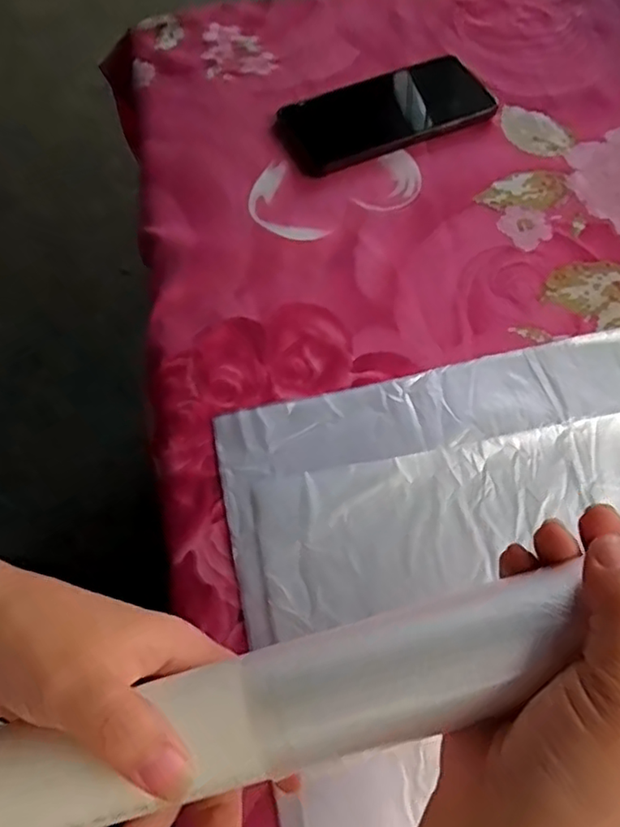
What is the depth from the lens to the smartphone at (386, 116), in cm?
47.8
